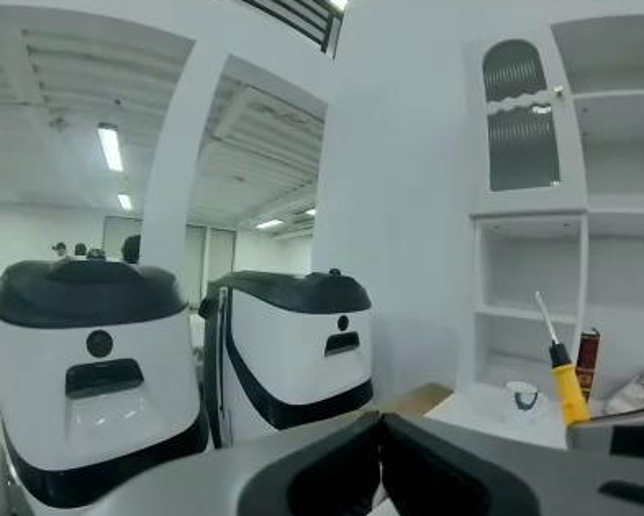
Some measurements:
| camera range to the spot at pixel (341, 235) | 147.4 centimetres |
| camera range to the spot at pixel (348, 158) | 152.2 centimetres |
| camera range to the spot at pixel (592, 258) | 47.6 centimetres |
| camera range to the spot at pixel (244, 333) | 78.3 centimetres |
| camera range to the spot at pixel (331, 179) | 163.8 centimetres |
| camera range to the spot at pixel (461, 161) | 89.1 centimetres |
